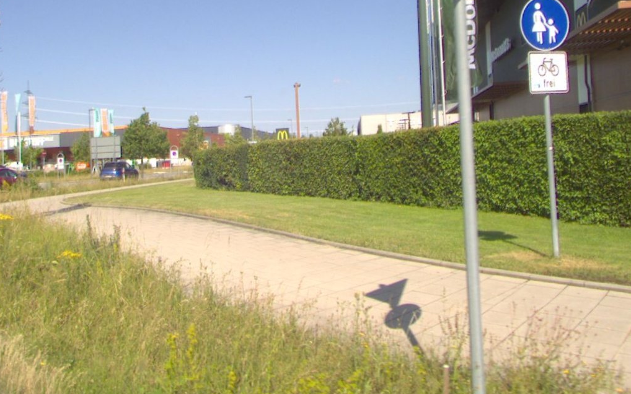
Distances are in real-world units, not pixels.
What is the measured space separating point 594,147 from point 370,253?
4412 millimetres

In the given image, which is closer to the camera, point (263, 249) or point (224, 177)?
point (263, 249)

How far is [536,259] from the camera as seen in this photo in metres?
7.48

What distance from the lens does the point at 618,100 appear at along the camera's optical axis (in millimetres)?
18823

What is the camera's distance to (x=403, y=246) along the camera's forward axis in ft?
27.7

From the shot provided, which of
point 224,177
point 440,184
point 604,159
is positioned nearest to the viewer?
point 604,159

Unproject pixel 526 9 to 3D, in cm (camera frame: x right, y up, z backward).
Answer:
(234, 203, -706)

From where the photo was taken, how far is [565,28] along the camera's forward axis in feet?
23.4

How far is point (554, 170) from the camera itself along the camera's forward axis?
10728mm

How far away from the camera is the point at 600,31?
16.7 meters

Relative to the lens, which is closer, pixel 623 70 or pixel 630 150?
pixel 630 150

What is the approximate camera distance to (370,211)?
12977 millimetres

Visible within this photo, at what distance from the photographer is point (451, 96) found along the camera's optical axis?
84.2 feet

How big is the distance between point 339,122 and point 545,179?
66.5 metres

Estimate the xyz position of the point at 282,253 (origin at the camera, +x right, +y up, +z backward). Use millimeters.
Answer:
(-474, -739, -8443)

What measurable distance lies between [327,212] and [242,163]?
8.06 meters

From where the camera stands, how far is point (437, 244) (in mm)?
8585

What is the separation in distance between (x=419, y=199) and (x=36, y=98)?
2602 inches

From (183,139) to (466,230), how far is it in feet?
152

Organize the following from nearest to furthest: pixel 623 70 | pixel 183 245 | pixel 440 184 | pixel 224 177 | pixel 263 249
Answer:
pixel 263 249, pixel 183 245, pixel 440 184, pixel 623 70, pixel 224 177

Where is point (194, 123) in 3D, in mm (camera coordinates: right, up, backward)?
(-10970, 6383, -54159)

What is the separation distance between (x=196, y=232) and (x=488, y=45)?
33.8 m
